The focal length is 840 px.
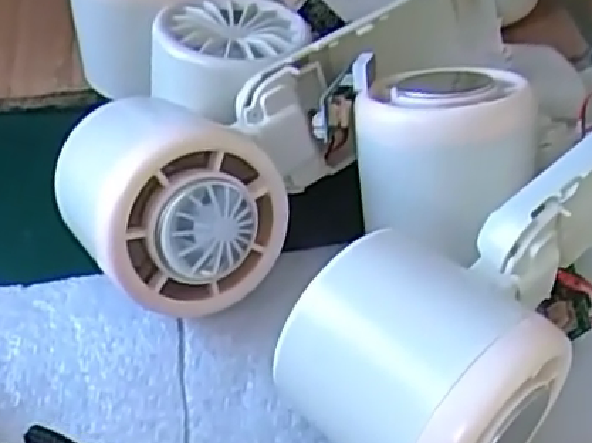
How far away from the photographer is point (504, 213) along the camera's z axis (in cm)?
22.1

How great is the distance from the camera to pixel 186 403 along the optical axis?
231 mm

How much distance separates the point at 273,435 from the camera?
22.5 centimetres

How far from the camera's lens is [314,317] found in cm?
20.3

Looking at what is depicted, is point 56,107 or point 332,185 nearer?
point 332,185

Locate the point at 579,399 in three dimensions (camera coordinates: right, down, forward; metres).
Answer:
(0.081, 0.051, 0.233)

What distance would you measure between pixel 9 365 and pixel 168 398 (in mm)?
47

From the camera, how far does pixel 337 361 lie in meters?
0.200

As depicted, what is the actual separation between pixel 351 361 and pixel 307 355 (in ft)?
0.038

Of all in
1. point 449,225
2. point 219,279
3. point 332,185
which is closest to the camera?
point 449,225

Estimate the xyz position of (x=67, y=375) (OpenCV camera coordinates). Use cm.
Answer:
(-6.4, 4.4, 23.8)

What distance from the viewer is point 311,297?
20.4 cm

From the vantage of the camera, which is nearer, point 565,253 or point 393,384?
point 393,384

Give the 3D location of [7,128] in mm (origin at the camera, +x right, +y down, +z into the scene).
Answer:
(-116, -37, 348)

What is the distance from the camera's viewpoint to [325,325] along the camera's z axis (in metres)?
0.202

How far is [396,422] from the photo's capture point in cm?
19.4

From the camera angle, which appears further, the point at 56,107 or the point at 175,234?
the point at 56,107

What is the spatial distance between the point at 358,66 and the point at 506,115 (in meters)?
0.050

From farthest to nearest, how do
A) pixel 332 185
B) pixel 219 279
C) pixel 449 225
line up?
pixel 332 185 > pixel 219 279 > pixel 449 225

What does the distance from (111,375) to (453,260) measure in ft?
0.336

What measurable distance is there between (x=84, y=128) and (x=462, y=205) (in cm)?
11.7

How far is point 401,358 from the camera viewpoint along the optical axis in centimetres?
19.7

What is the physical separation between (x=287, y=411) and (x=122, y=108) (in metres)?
0.105
